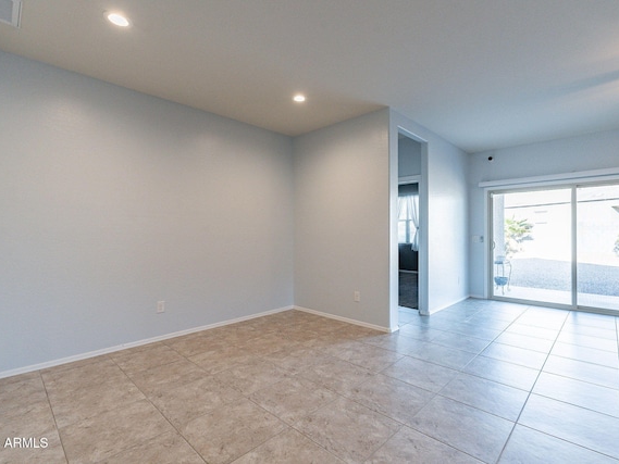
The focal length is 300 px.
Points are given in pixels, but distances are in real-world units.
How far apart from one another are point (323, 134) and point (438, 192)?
2054 mm

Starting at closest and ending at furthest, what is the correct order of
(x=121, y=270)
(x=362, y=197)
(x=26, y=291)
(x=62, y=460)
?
1. (x=62, y=460)
2. (x=26, y=291)
3. (x=121, y=270)
4. (x=362, y=197)

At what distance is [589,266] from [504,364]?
3.29m

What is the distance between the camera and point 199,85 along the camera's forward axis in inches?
127

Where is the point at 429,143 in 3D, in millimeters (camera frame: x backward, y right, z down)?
(-4481, 1815, -1332)

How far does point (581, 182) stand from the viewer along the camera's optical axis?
467 centimetres

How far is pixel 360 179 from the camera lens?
401cm

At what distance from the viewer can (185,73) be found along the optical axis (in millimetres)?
2981

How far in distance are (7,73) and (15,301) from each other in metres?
1.98

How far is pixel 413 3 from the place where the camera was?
2.02 m

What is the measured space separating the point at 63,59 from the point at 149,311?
102 inches

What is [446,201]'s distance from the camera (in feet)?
16.3

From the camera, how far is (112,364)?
2867 millimetres

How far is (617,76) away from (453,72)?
5.42 ft

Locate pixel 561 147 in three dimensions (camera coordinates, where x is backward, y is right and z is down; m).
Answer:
(-4.80, 4.15, -1.39)

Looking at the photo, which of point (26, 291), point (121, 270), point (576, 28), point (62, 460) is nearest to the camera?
point (62, 460)

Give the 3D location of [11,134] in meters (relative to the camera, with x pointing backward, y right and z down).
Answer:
(-2.69, -2.60, -0.85)

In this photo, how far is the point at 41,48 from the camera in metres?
2.62

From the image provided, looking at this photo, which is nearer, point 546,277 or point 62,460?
point 62,460

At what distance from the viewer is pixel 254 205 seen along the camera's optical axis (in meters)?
4.45

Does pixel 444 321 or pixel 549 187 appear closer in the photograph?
pixel 444 321

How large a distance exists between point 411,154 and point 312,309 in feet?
10.3

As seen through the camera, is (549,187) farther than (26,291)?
Yes
